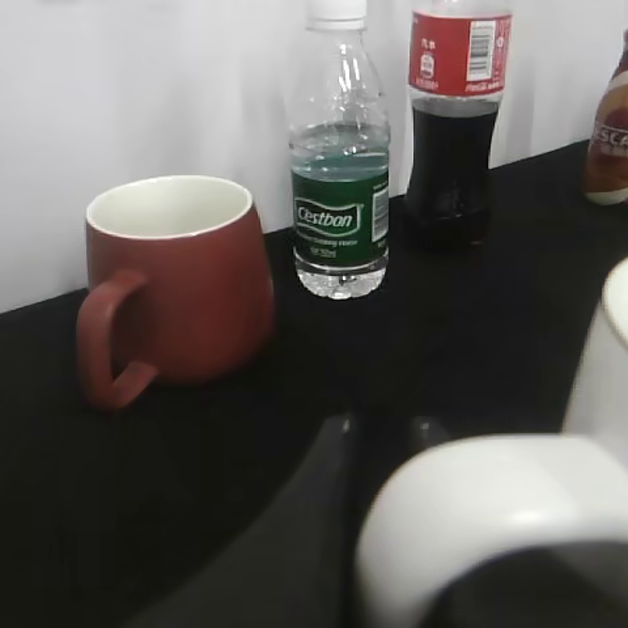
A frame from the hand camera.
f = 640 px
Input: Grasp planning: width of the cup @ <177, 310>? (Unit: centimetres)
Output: around 8.8 centimetres
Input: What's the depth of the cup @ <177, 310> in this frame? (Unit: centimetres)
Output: around 28.0 centimetres
